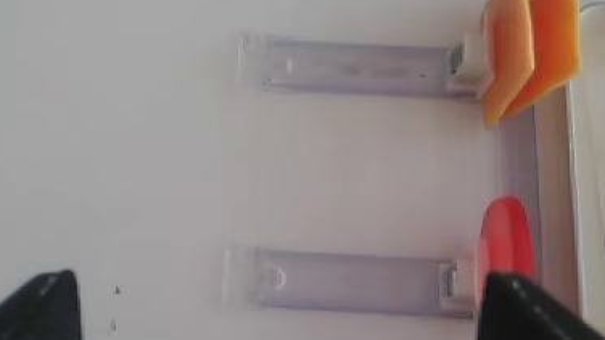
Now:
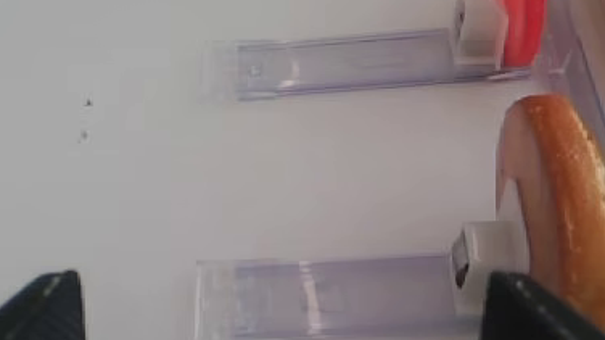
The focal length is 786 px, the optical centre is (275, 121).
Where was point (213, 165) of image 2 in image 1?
out of view
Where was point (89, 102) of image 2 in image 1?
[117, 290]
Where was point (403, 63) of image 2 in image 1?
[398, 290]
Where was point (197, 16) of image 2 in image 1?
[220, 206]
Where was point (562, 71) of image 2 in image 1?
hidden
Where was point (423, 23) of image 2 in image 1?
[420, 247]
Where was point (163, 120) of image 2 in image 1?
[187, 322]
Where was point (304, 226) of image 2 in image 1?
out of view
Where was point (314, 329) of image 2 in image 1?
out of view
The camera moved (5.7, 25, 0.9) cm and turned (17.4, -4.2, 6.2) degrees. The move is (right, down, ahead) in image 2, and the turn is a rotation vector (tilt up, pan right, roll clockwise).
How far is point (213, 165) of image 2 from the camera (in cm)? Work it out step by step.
In image 1: out of view, so can't triangulate
Depth ≈ 37.4 cm
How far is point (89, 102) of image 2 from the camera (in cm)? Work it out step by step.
In image 1: (117, 290)
Lens distortion: small
Corrected for the turn = (117, 290) rotated by (-17.4, 4.2, -6.2) degrees = (196, 578)
Shift in y = 578 - 102 = 476 px
Pixels from centre = 578 - 121 = 457 px
Depth = (focal length · move down - pixels from centre · move ahead) / shift = (786 · 25 - 457 · 0.9) / 476 = (19650 - 411.3) / 476 = 19238.7 / 476 = 40.4 cm
